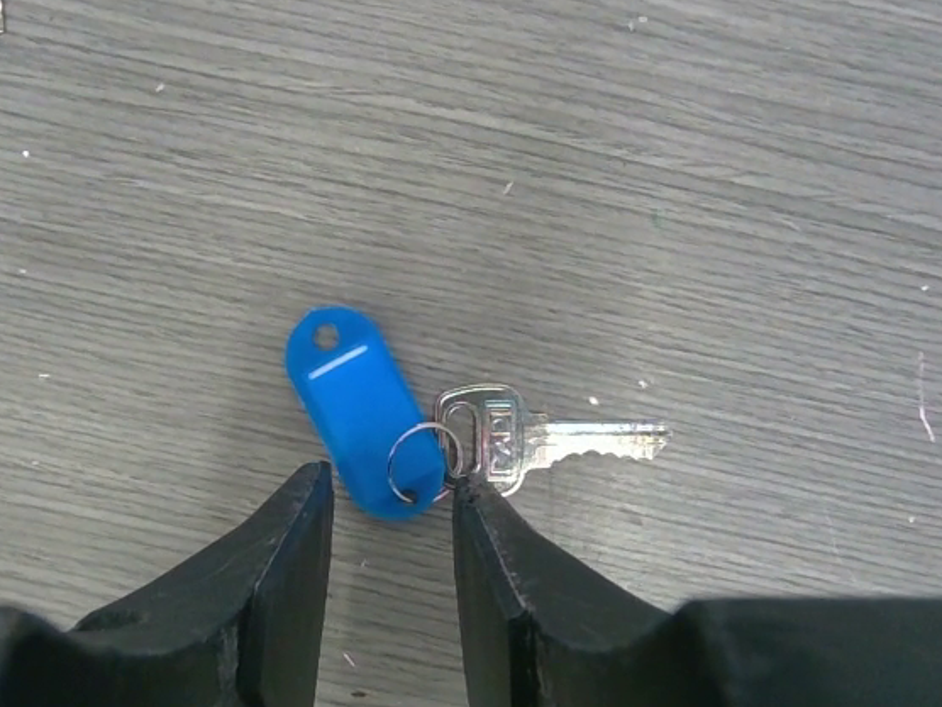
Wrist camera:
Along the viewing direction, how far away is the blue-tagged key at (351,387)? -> about 15.5 cm
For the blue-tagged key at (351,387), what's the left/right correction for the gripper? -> left by 0.8 cm
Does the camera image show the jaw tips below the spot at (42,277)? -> yes
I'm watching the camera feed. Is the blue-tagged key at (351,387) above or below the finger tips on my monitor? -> above
